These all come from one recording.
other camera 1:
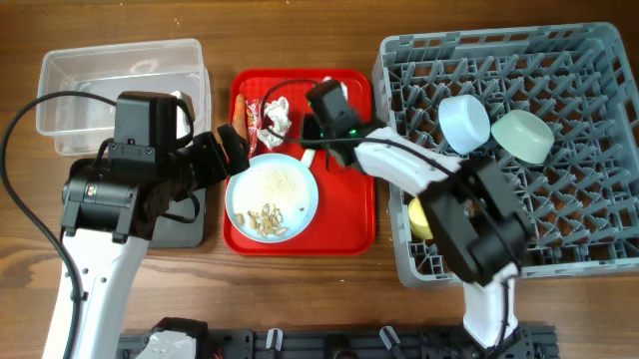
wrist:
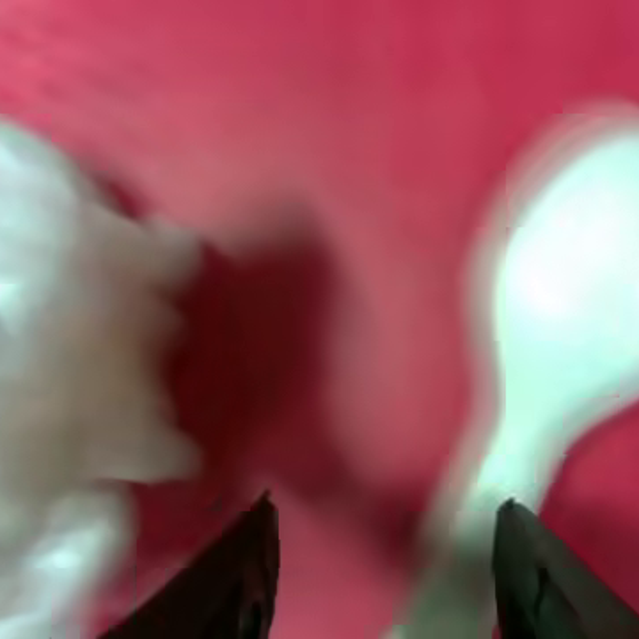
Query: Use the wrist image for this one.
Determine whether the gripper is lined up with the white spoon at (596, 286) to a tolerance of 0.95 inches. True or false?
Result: False
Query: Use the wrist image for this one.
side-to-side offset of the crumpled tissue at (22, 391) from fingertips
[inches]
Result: Around 2.5 inches to the left.
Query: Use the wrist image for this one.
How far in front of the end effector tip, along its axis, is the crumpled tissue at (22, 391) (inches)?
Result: Around 0.6 inches to go.
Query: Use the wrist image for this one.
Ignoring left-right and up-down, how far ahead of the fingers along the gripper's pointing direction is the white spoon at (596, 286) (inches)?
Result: Something like 0.9 inches.
